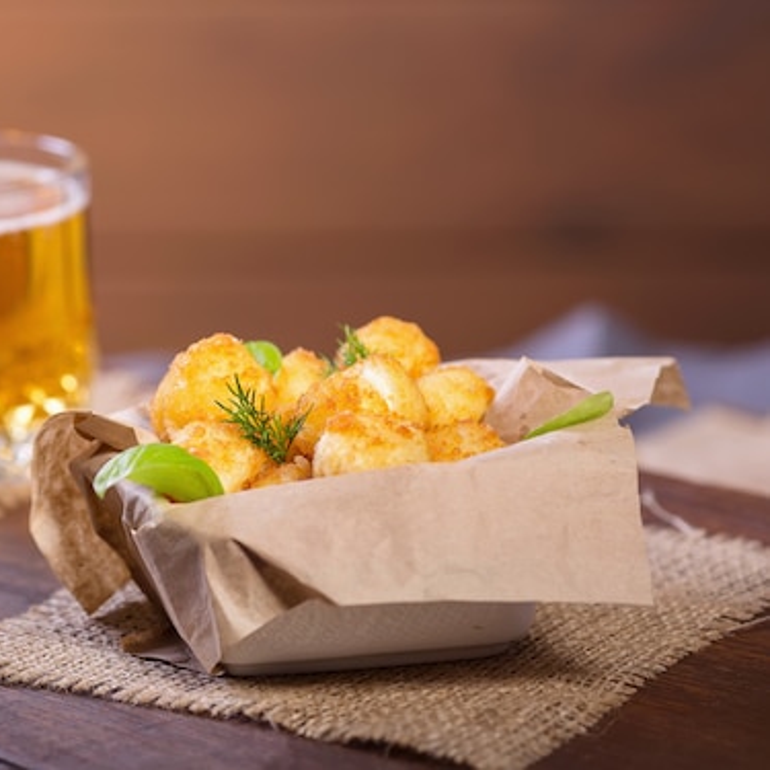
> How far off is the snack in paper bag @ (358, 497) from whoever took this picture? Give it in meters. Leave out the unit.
0.686
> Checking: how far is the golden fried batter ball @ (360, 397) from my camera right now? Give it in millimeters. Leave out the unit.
715
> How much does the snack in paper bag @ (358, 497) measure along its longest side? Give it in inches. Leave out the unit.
5.6
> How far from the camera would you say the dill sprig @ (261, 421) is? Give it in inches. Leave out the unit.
28.4
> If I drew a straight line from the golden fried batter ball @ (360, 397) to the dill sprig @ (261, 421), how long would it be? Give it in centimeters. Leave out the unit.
2.5
